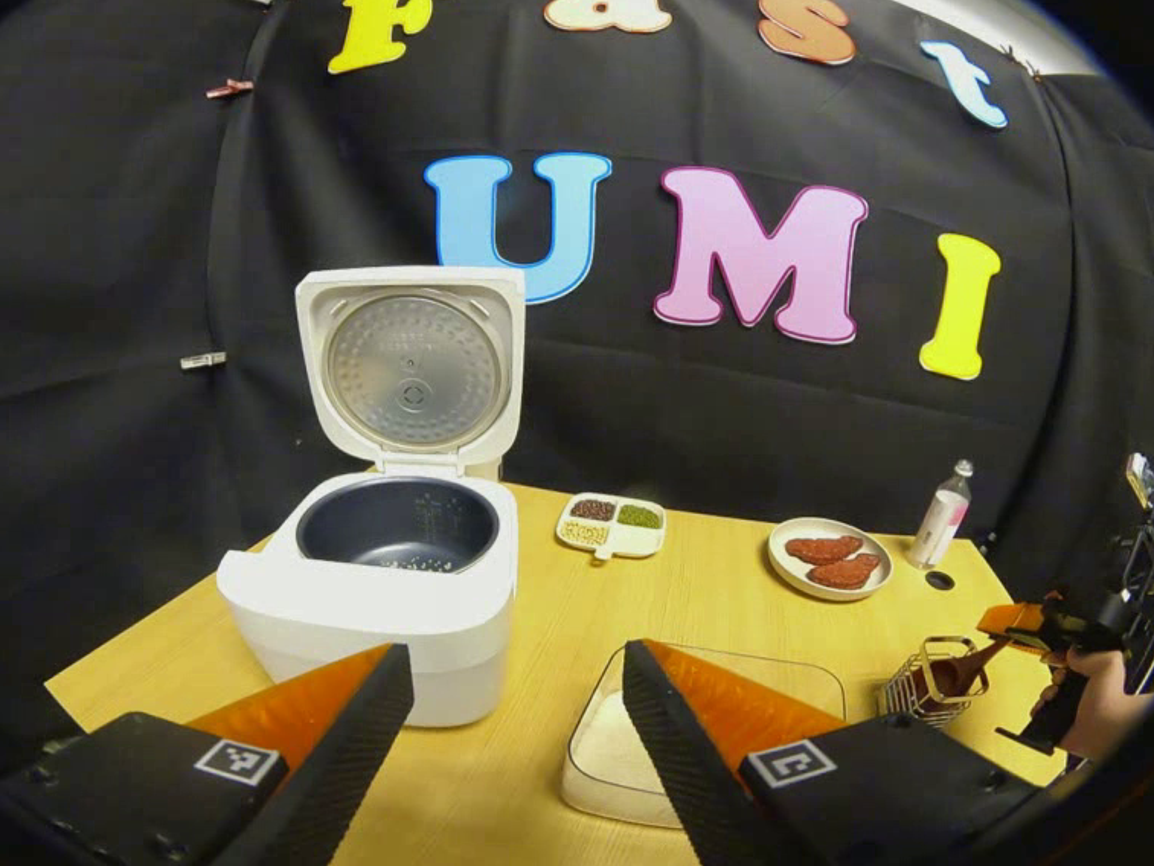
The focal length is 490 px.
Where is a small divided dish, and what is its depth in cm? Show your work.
Location: (613, 526)
Edge pixels: (559, 521), (663, 536)
Size in pixels = √((663 - 559)² + (536 - 521)²) = 105 px
Real size ≈ 15.9 cm
Depth = focal length × real size / size in pixels = 490 × 15.9 / 105 = 74.2 cm
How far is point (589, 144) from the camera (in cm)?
69.6
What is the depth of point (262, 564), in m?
0.33
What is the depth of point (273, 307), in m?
0.92
